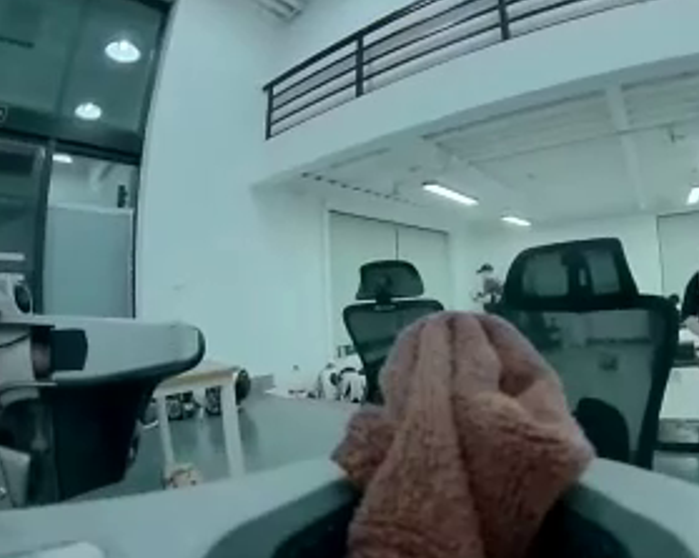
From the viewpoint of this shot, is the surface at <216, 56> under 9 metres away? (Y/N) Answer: Y.
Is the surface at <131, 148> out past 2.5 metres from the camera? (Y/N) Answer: Y.
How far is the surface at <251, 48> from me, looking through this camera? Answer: 4.38 metres.
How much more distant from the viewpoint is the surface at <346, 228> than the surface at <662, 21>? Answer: 4.10 metres.
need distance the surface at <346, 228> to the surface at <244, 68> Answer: 2.51 metres.
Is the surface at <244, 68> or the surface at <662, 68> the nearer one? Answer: The surface at <662, 68>.
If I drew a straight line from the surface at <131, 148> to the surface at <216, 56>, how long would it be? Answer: 1.41 metres.
